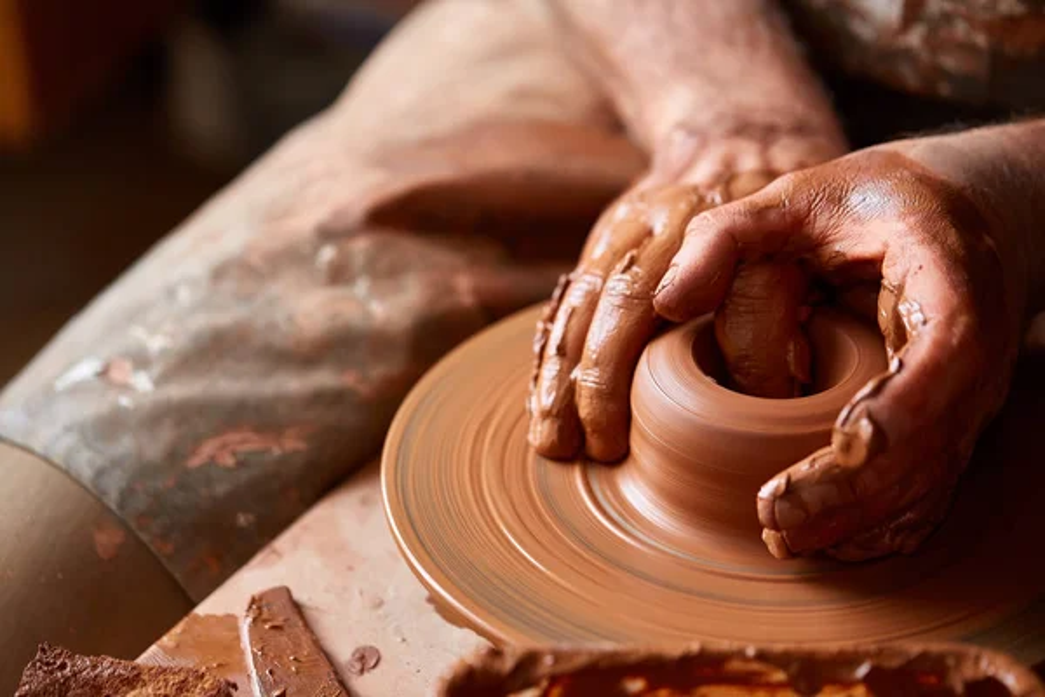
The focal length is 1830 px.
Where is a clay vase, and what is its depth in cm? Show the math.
Location: (728, 426)
Opposite edges: (620, 492), (878, 335)
Span in pixels = √((878 - 620)² + (492 - 335)²) = 302 px
True span ≈ 11.0 cm
Depth = focal length · true span / span in pixels = 1830 · 11.0 / 302 = 66.7 cm
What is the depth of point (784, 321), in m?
0.678
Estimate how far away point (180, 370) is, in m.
0.826
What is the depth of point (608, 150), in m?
0.930
